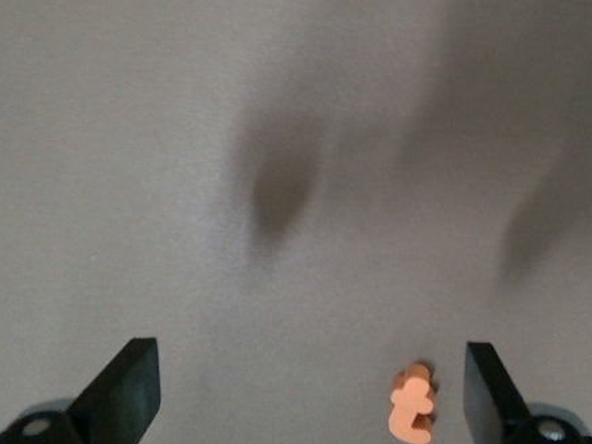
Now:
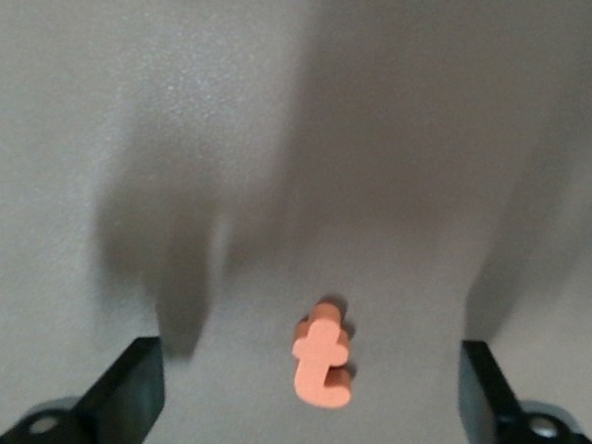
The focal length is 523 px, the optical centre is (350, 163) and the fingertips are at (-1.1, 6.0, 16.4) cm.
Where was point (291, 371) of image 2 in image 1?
[387, 412]
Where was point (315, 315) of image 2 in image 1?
[410, 373]
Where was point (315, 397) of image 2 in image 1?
[403, 435]
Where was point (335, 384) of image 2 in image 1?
[420, 427]
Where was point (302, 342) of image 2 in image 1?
[398, 392]
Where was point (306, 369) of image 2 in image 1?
[399, 413]
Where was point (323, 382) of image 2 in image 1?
[411, 424]
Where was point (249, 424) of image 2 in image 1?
out of view
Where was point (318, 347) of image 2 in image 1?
[410, 398]
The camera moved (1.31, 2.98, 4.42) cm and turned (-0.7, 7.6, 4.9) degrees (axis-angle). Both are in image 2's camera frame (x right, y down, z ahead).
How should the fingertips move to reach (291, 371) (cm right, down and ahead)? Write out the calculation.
Match in image 1: (387, 412)
Lens distortion: small
With the camera's turn undone = (387, 412) rotated by (0.7, -7.6, -4.9) degrees = (338, 402)
Disparity in x = 338 − 291 = 47 px
Pixels from centre = 338 − 350 = -12 px
Depth = (focal length × move right − pixels from centre × move ahead) / disparity = (523 × 1.31 − (-12) × 4.42) / 47 = (685.13 − (-53.04)) / 47 = 738.17 / 47 = 15.7 cm
Right of the camera = (x − centre x) × depth / focal length = (291 − 350) × 15.7 / 523 = -1.8 cm
Down from the camera = (y − centre y) × depth / focal length = (371 − 163) × 15.7 / 523 = 6.2 cm
From the fingertips = (right, down, depth) − fingertips = (-1.8, 6.2, 15.7) − (-1.1, 6.0, 16.4) = (-0.7, 0.2, -0.7) cm
Is that point where the fingertips would close? yes
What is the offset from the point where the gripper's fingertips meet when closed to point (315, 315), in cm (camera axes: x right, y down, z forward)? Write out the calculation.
Match in image 1: (410, 373)
Lens distortion: small
With the camera's turn undone = (410, 373) rotated by (0.7, -7.6, -4.9) degrees = (358, 361)
Disparity in y = 361 − 315 = 46 px
Pixels from centre = 361 − 163 = 198 px
Depth = (focal length × move down − pixels from centre × move ahead) / disparity = (523 × 2.98 − 198 × 4.42) / 46 = (1558.54 − 875.16) / 46 = 683.38 / 46 = 14.9 cm
Right of the camera = (x − centre x) × depth / focal length = (315 − 350) × 14.9 / 523 = -1.0 cm
Down from the camera = (y − centre y) × depth / focal length = (315 − 163) × 14.9 / 523 = 4.3 cm
From the fingertips = (right, down, depth) − fingertips = (-1.0, 4.3, 14.9) − (-1.1, 6.0, 16.4) = (0.1, -1.7, -1.5) cm
Is that point where the fingertips would close? maybe
